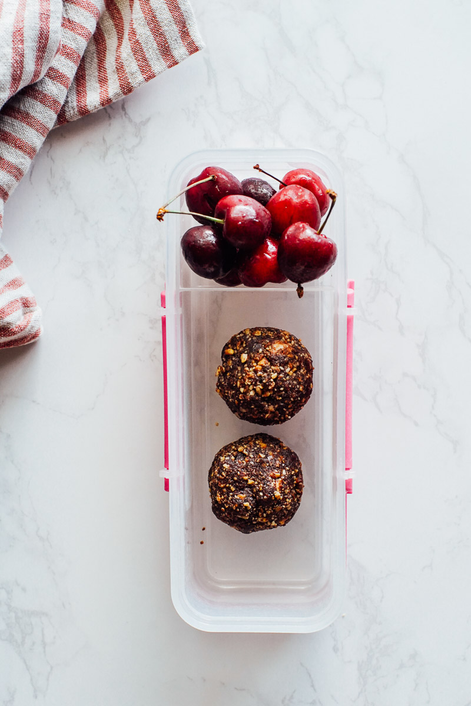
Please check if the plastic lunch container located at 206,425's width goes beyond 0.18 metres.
nope
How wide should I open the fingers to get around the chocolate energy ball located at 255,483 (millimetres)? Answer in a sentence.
The real-world width of the chocolate energy ball located at 255,483 is close to 41 millimetres.
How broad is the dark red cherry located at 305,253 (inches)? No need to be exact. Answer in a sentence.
A gripper closing on the dark red cherry located at 305,253 needs an opening of about 1 inch.
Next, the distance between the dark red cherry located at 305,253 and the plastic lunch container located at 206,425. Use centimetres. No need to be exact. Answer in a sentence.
The distance from the dark red cherry located at 305,253 to the plastic lunch container located at 206,425 is 10 centimetres.
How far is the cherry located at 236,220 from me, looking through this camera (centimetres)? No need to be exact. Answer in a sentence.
Looking through the camera, the cherry located at 236,220 is about 29 centimetres away.
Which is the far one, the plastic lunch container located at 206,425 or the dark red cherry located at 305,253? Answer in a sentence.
Of the plastic lunch container located at 206,425 and the dark red cherry located at 305,253, the camera is farther from the plastic lunch container.
